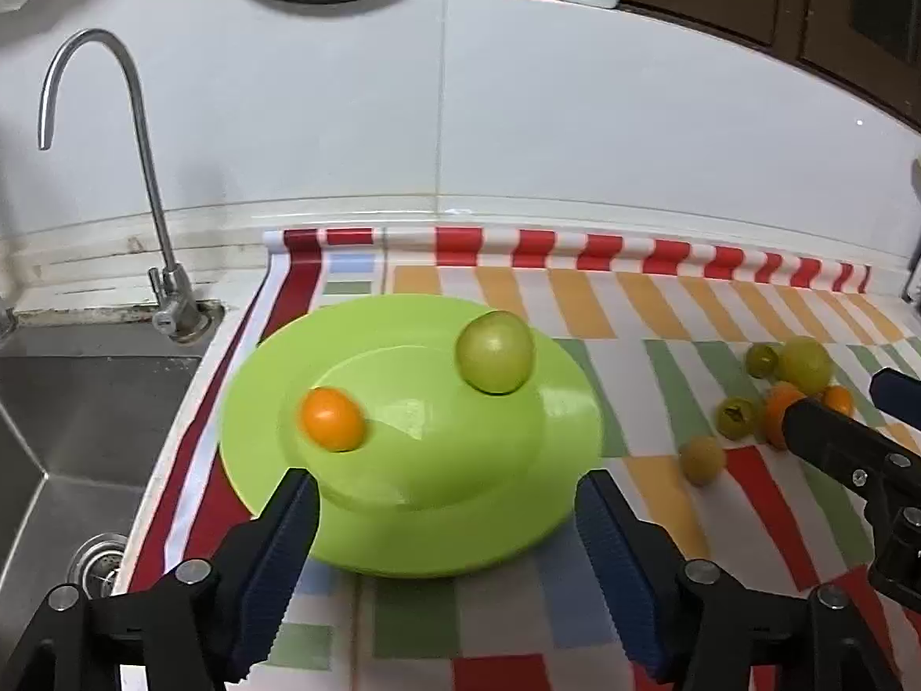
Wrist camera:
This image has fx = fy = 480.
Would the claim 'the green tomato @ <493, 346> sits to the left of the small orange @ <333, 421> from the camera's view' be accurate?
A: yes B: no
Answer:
B
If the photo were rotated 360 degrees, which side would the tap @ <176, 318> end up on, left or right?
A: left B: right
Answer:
A
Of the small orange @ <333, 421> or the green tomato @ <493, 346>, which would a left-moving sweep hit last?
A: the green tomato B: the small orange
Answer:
B
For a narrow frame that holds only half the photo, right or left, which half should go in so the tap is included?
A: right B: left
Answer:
B
